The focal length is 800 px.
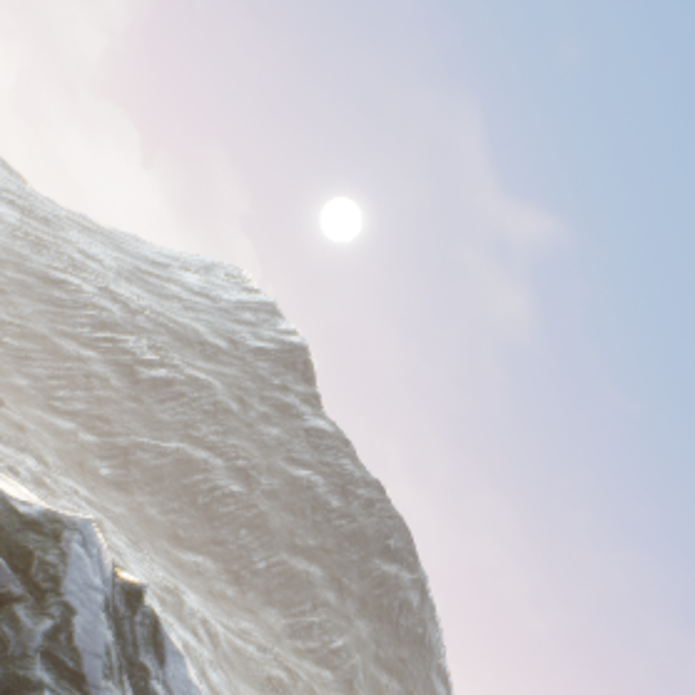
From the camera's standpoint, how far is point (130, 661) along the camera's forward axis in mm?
23265

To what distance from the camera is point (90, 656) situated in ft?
69.5

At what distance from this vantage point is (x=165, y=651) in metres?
24.3

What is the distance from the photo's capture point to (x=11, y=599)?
69.0 feet

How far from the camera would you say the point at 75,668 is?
20609 millimetres

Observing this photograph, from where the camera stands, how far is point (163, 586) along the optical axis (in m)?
63.0

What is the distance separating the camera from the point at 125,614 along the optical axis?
24032 mm

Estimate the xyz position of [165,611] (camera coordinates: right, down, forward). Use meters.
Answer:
(-13.91, 20.49, 59.20)

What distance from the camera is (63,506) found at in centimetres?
6387

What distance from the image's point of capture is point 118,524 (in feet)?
254

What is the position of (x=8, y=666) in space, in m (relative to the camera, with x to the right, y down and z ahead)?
(-8.71, 8.29, 19.88)
